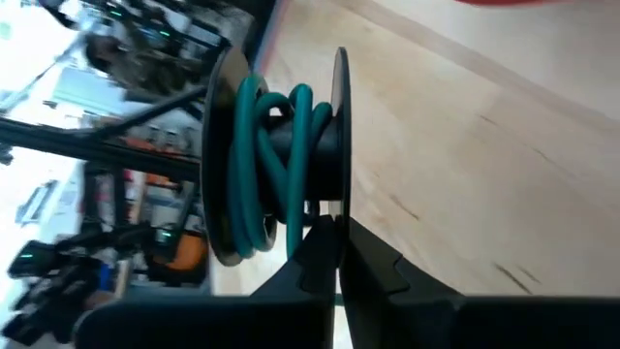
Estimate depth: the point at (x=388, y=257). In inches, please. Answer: Approximately 2.8 inches.
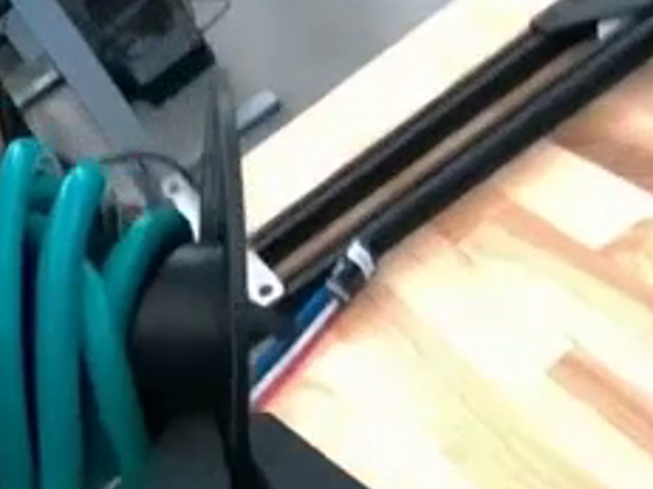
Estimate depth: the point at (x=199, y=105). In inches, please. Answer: Approximately 98.7 inches.
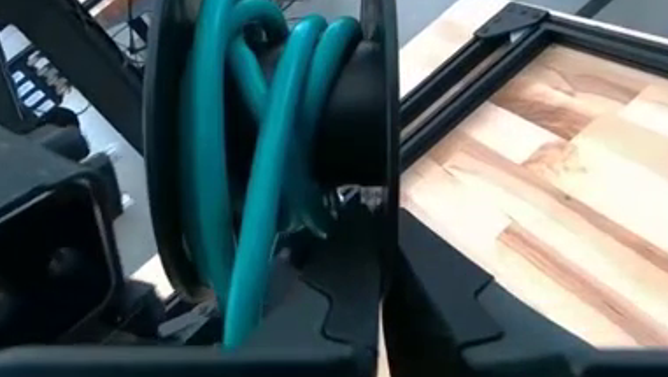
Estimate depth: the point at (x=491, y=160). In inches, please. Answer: Approximately 21.2 inches.
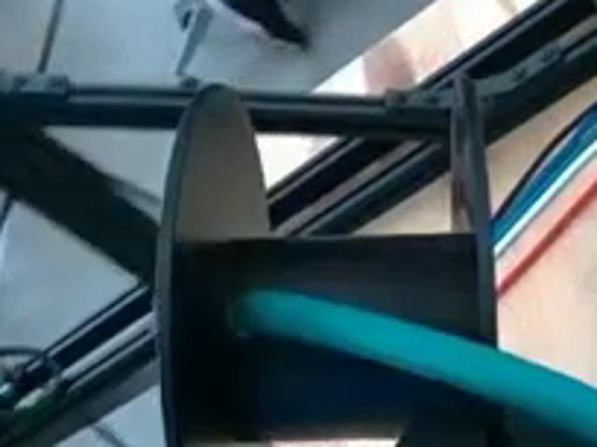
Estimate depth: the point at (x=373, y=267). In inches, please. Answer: Approximately 4.7 inches.
